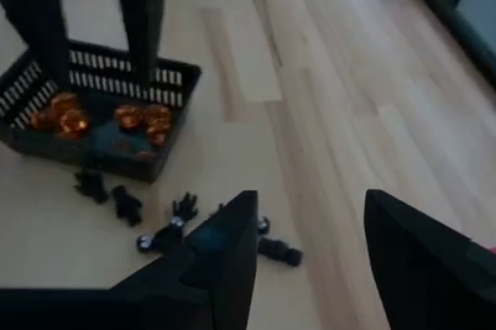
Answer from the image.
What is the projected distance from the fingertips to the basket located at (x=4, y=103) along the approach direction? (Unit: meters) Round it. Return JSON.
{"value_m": 0.22}
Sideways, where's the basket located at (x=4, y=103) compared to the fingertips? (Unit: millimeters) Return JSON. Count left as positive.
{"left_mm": 232}
